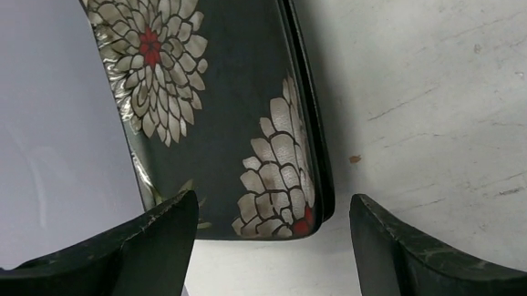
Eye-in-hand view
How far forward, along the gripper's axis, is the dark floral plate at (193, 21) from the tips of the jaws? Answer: approximately 110 millimeters
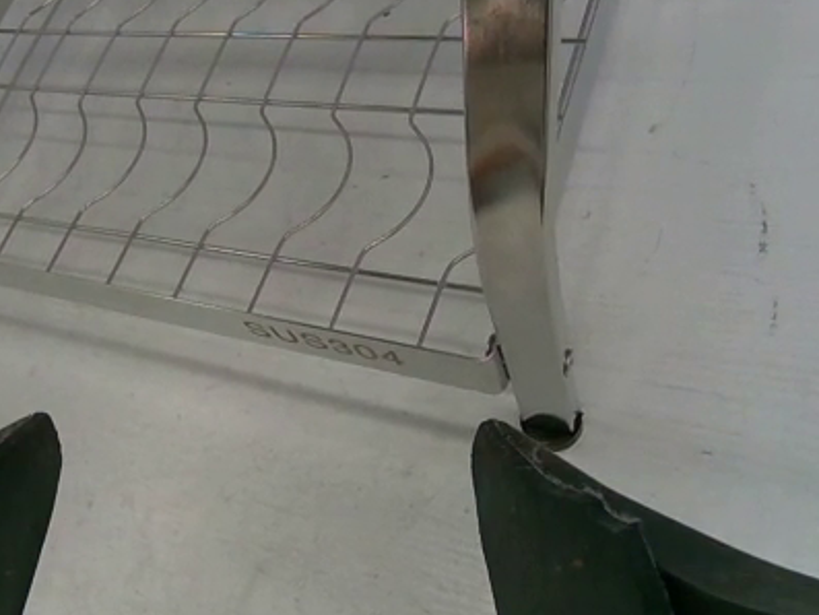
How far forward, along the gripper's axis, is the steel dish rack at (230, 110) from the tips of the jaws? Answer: approximately 313 millimeters
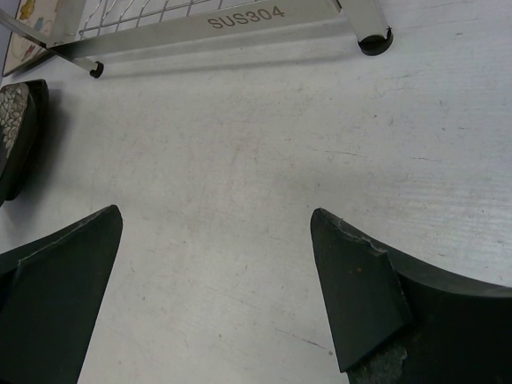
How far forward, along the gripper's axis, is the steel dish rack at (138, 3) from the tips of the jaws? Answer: approximately 390 millimeters
